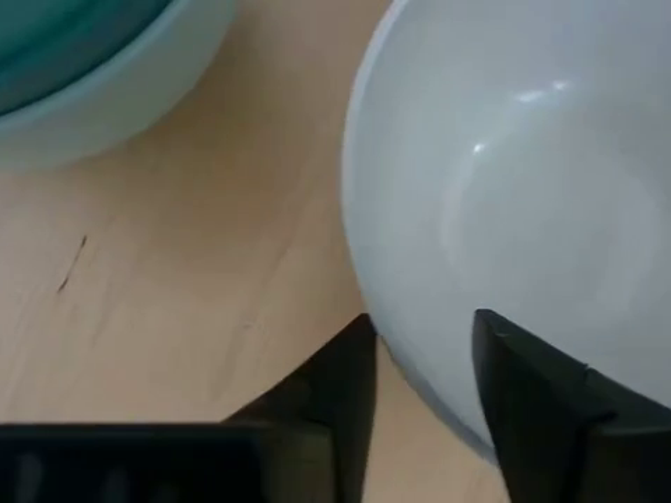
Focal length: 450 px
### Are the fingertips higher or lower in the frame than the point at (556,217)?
lower

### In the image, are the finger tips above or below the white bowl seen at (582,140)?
below

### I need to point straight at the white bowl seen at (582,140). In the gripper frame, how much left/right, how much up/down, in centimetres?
right: 6.2, then up: 4.0

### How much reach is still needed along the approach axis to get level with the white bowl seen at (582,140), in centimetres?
6.7

